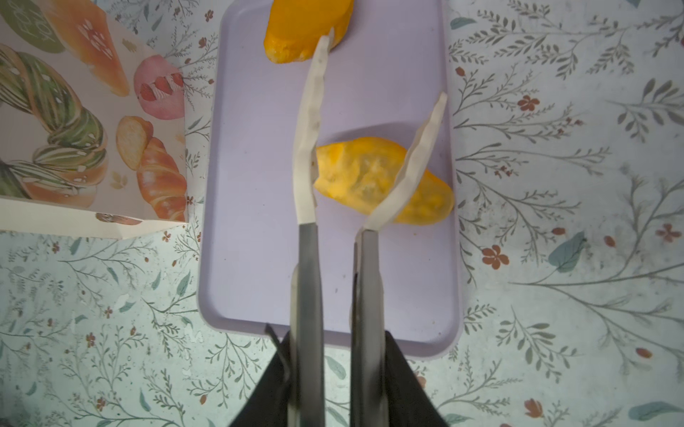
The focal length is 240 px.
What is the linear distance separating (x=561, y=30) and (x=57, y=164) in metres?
0.430

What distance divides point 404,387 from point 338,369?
184mm

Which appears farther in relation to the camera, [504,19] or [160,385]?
[160,385]

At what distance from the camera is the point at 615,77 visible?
189 mm

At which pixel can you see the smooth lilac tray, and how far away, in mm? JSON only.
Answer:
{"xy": [252, 276], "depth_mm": 261}

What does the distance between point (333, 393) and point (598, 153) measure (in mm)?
291

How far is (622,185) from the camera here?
179mm

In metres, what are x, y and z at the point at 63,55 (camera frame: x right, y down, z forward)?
(-0.233, -0.120, 0.201)

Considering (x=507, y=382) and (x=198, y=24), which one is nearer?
(x=507, y=382)

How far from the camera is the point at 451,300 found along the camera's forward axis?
0.655ft

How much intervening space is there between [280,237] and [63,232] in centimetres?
24.0

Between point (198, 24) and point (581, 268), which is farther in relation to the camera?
point (198, 24)

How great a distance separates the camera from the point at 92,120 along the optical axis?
21.5 centimetres

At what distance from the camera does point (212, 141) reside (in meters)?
0.293

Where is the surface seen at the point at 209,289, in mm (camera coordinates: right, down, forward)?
(-149, 87, 273)

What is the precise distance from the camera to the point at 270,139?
0.911 feet

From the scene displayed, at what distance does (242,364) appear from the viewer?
0.253 meters

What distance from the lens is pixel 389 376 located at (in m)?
0.073
